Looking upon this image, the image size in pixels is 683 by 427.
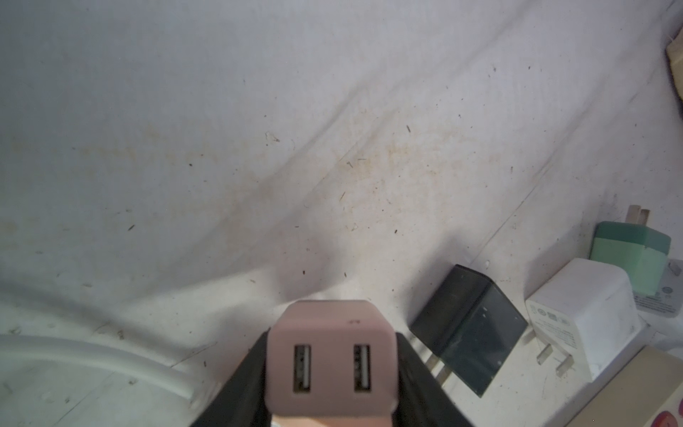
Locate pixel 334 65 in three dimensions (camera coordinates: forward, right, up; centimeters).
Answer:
(12.4, -0.1, 7.0)

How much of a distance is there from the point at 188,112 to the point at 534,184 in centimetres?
21.7

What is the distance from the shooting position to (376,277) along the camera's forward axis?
0.459ft

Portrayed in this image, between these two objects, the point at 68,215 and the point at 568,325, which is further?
the point at 568,325

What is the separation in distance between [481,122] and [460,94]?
2.3 centimetres

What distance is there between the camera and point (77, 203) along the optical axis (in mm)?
100

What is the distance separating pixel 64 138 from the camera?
9.7 centimetres

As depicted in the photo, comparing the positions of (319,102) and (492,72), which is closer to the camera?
(319,102)

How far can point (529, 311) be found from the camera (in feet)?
0.58

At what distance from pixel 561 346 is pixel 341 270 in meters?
0.17

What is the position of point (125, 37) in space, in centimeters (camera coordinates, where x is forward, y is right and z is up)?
(10.0, -8.8, 6.8)

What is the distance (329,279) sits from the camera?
132 mm

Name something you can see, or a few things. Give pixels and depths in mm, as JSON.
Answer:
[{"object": "pink two-port USB plug", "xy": [332, 369], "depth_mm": 69}]

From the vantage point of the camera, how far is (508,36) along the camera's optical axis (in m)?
0.15

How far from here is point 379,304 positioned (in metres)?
0.14

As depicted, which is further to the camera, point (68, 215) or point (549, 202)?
point (549, 202)

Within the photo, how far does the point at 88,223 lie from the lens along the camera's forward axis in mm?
101

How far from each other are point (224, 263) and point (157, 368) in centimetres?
5.5
